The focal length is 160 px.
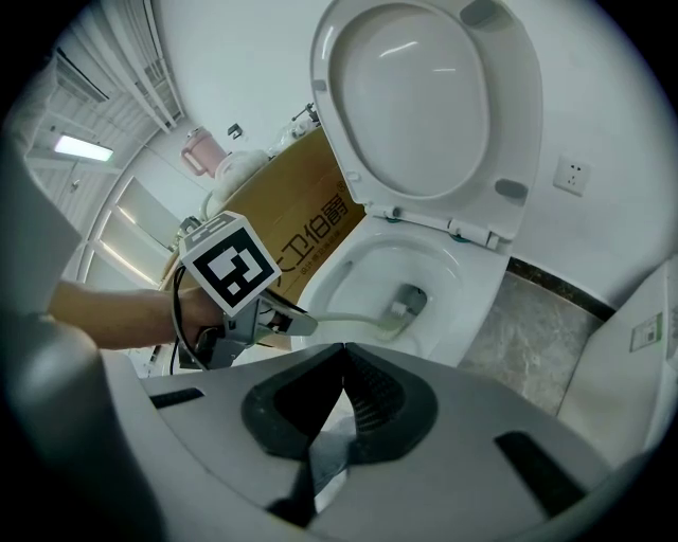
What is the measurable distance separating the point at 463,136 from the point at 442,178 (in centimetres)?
7.4

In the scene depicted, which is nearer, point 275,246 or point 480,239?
point 480,239

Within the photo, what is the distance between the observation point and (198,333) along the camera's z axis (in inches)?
4.92

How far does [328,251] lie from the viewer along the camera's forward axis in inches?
21.43

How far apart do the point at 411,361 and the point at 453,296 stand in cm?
27.3

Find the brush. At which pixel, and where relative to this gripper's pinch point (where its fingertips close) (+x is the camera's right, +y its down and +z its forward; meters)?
(361, 318), offset (0.063, 0.093, 0.325)

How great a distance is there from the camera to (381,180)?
0.302 metres

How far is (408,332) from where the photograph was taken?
38.2 cm

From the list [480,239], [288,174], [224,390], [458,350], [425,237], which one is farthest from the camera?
[288,174]

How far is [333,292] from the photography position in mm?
424

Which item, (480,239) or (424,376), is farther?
(480,239)

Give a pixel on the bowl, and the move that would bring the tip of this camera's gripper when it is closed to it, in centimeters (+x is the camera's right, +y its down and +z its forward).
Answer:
(488, 286), offset (24.4, -2.0, 9.6)

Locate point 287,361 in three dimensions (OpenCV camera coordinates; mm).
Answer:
(-30, 53, 78)

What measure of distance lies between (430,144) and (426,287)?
1.115 ft

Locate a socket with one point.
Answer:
(572,178)

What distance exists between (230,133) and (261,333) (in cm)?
198.6

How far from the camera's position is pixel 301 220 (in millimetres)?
447

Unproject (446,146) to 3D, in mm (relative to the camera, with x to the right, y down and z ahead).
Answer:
(144, -165, 166)

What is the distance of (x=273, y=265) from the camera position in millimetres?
145

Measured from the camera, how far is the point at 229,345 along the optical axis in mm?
139
